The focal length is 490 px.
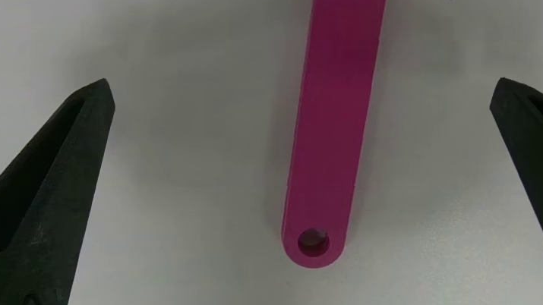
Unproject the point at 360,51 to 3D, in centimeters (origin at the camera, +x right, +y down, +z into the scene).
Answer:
(2.3, -2.6, 12.6)

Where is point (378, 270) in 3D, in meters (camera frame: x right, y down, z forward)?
(0.033, 0.036, 0.154)

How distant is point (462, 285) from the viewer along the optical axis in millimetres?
155

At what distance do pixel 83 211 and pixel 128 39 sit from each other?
5.6 centimetres

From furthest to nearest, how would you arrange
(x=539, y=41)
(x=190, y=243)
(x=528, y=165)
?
(x=190, y=243) > (x=539, y=41) > (x=528, y=165)

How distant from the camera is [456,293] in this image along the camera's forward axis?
0.510 feet

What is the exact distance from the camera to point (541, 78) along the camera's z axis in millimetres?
135

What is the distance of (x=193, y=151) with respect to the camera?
0.476 feet

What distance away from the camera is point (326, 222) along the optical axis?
140 millimetres

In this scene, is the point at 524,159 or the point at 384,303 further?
the point at 384,303

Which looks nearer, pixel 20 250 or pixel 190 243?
pixel 20 250

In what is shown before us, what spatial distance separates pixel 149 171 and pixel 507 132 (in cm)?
9.8

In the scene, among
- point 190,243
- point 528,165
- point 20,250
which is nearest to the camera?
point 20,250

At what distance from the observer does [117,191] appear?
0.150 m

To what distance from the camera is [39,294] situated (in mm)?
79

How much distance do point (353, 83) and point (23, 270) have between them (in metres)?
0.088

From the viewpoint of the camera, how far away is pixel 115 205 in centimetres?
15.1

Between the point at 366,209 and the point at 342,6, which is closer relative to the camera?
the point at 342,6

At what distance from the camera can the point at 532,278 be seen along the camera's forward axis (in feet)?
0.502

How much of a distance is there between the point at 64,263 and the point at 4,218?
15 mm

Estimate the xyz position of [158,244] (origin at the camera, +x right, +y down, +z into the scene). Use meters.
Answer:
(-0.035, 0.028, 0.154)

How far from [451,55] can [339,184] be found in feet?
0.156
